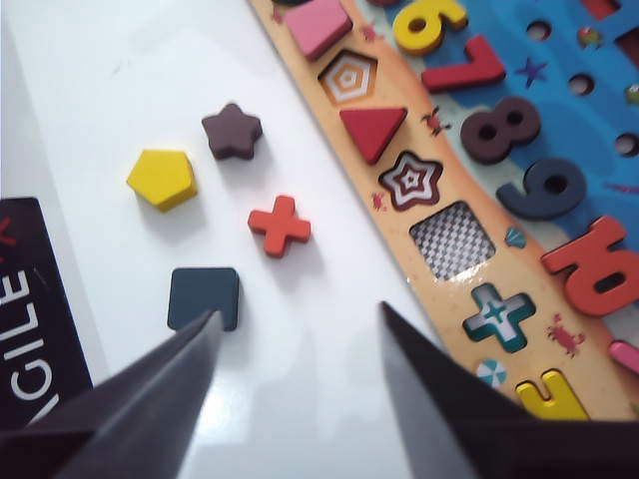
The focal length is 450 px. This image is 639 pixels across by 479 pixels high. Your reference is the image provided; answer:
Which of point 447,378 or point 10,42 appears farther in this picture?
point 10,42

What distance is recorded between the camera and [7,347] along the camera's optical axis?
26.1 cm

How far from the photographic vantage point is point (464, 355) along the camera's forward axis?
0.716 feet

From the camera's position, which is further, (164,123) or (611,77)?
(164,123)

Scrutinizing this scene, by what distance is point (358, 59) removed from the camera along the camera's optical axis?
0.256 m

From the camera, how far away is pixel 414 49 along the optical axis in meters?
0.241

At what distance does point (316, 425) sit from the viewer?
0.750 ft

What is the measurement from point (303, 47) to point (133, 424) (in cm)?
22.7

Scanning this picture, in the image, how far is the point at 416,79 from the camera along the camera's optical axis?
0.807ft

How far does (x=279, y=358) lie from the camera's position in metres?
0.239

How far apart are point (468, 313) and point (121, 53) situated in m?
0.261

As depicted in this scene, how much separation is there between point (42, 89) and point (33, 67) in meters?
0.018

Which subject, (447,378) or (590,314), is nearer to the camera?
(447,378)

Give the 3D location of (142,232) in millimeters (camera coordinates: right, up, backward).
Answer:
(-105, 3, -260)

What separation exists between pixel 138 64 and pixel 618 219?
28.4 centimetres

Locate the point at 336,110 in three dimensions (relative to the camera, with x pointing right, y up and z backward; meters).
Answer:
(0.007, 0.072, -0.256)

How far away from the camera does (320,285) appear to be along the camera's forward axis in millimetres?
253
